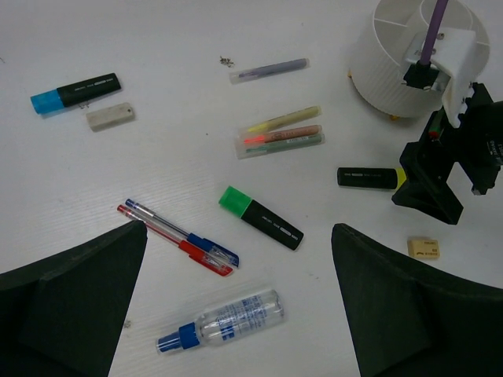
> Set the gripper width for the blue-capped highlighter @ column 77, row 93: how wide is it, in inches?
0.9 inches.
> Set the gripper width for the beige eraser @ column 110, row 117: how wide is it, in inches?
1.0 inches.
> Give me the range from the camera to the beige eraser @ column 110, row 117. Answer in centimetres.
37.8 centimetres.
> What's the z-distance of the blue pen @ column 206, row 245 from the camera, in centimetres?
34.4 centimetres.
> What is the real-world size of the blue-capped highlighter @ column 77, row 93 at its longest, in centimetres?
10.3 centimetres.
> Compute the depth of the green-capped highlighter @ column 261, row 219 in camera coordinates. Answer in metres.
0.353 metres.
